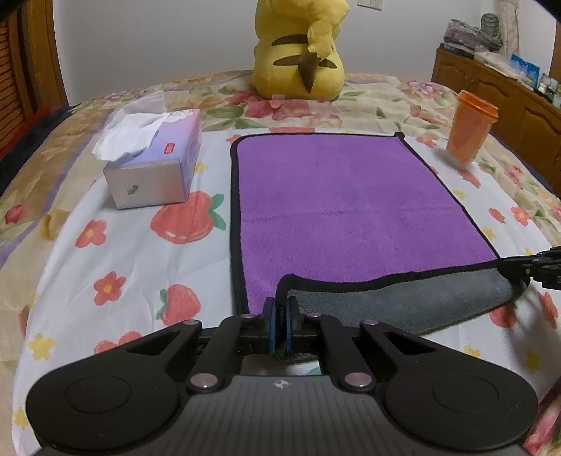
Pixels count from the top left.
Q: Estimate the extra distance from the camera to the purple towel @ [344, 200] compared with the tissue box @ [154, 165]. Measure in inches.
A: About 1.9 in
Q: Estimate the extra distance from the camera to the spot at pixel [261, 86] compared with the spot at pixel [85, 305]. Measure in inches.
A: About 15.3 in
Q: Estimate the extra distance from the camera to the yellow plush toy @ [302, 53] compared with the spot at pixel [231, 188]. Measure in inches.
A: About 7.6 in
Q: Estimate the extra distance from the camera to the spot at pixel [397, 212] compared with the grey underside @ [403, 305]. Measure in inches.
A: About 3.8 in
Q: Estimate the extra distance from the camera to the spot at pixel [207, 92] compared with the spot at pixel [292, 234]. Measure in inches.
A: About 15.1 in
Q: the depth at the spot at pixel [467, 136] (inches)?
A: About 13.0 in
